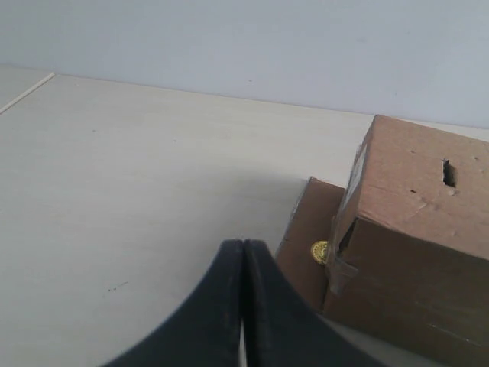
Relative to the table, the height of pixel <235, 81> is 29mm.
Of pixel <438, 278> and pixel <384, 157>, pixel <438, 278> is lower.
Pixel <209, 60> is 61mm above the table.
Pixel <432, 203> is 109mm above the table.
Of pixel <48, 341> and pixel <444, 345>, pixel <444, 345> is higher.
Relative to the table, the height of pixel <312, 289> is 0mm.
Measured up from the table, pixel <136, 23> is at 107mm.
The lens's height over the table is 279mm.
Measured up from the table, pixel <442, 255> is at 103mm.
